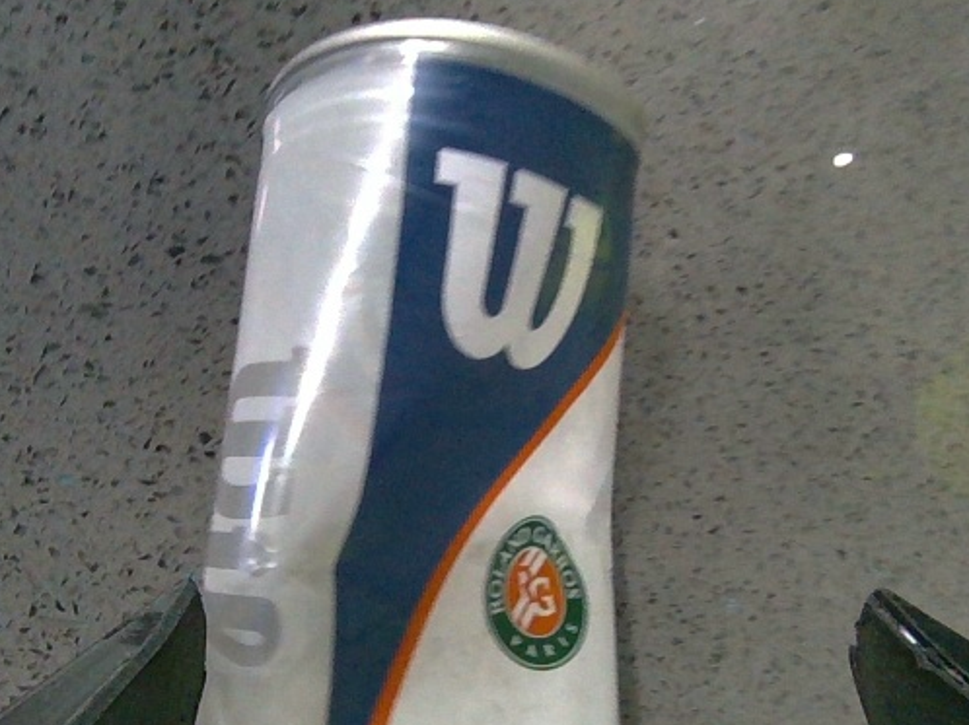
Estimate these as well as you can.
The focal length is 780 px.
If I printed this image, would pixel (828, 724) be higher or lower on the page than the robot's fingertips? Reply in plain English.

In the image, pixel (828, 724) appears lower than the robot's fingertips.

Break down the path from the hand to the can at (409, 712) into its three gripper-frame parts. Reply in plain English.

It's 0.015 m left, 0.023 m down and 0.003 m forward.

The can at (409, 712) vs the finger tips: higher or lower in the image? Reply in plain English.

In the image, the can at (409, 712) appears lower than the finger tips.

